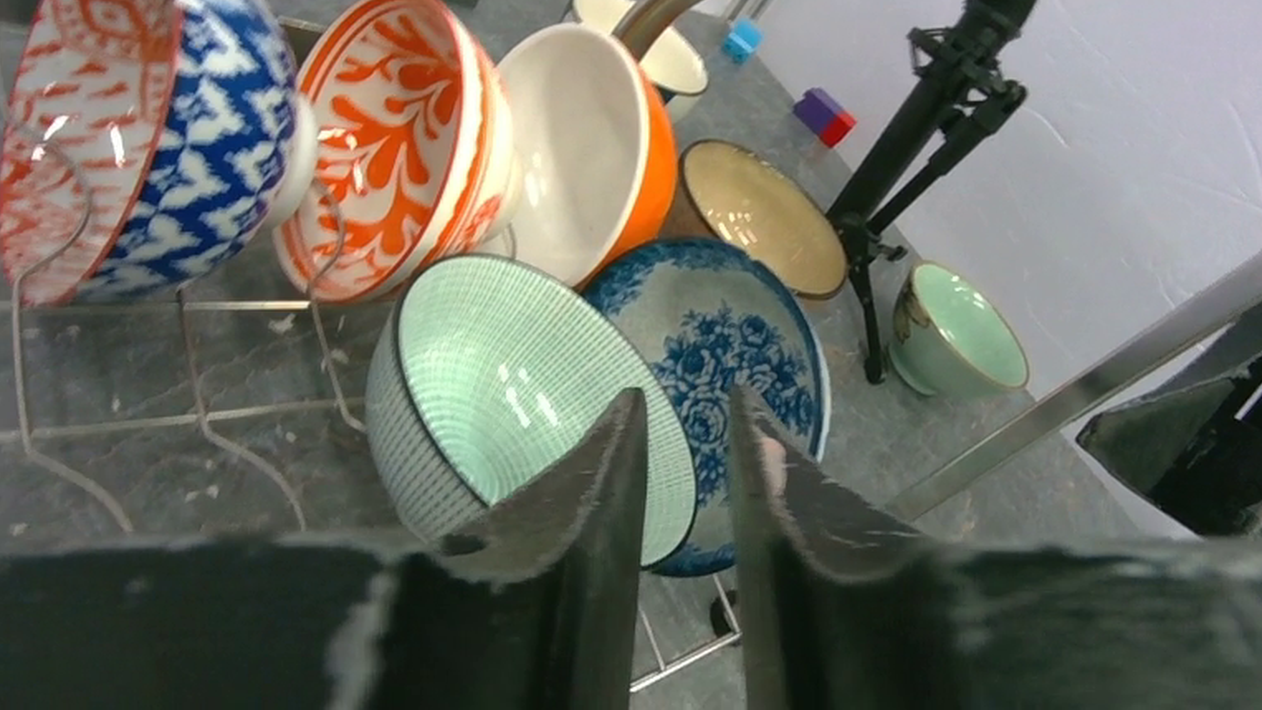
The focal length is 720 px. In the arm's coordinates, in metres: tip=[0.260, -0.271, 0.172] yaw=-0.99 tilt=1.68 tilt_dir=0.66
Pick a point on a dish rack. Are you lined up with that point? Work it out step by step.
Dish rack: pixel (204, 411)
Spot straight below the gripper: (424, 667)
Gap right in the picture ≈ -0.100 m
Gap up in the picture ≈ 0.066 m
Picture right, in the arm's axes = (cos(yaw), sin(yaw)) = (cos(-0.99), sin(-0.99)) = (0.549, -0.836)
Picture up, in the arm's axes = (-sin(yaw), cos(yaw)) = (0.836, 0.549)
Move = gap right * picture right + gap up * picture up = -0.100 * (0.549, -0.836) + 0.066 * (0.836, 0.549) = (0.000, 0.120) m
New position = tip + move = (0.260, -0.271) + (0.000, 0.120) = (0.260, -0.151) m
Distance to move = sqrt(0.000^2 + 0.120^2) = 0.120 m
Lined up (within 0.02 m)? 0.120 >= 0.02, so no
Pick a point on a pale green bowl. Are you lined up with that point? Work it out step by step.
Pale green bowl: pixel (935, 328)
Spot straight below the gripper: (424, 667)
Gap right in the picture ≈ 0.268 m
Gap up in the picture ≈ 0.261 m
Picture right, in the arm's axes = (cos(yaw), sin(yaw)) = (cos(-0.99), sin(-0.99)) = (0.549, -0.836)
Picture up, in the arm's axes = (-sin(yaw), cos(yaw)) = (0.836, 0.549)
Move = gap right * picture right + gap up * picture up = 0.268 * (0.549, -0.836) + 0.261 * (0.836, 0.549) = (0.365, -0.081) m
New position = tip + move = (0.260, -0.271) + (0.365, -0.081) = (0.625, -0.352) m
Distance to move = sqrt(0.365^2 + (-0.081)^2) = 0.374 m
Lined up (within 0.02 m)? 0.374 >= 0.02, so no
